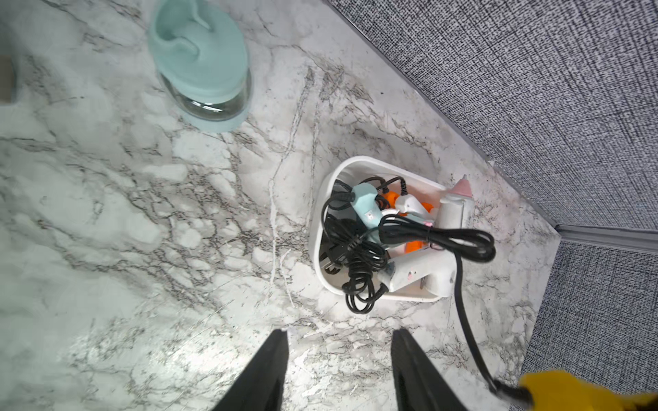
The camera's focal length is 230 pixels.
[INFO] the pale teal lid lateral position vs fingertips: left: 9.8 cm
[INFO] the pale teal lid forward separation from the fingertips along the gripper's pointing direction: 13.1 cm
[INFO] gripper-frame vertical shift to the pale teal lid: up: 11.0 cm
